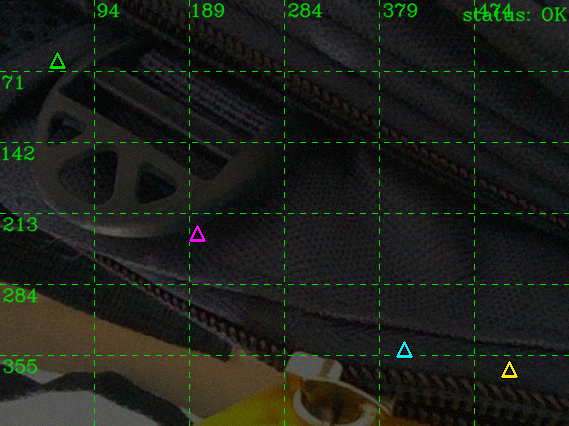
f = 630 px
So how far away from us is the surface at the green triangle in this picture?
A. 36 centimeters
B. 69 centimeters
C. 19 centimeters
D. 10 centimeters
D
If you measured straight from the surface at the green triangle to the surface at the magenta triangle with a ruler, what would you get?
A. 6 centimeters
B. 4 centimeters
B
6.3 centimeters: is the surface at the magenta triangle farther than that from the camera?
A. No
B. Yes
B
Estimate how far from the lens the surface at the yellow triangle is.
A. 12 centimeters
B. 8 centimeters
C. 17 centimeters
B
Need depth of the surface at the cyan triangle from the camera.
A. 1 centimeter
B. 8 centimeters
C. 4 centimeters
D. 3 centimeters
B
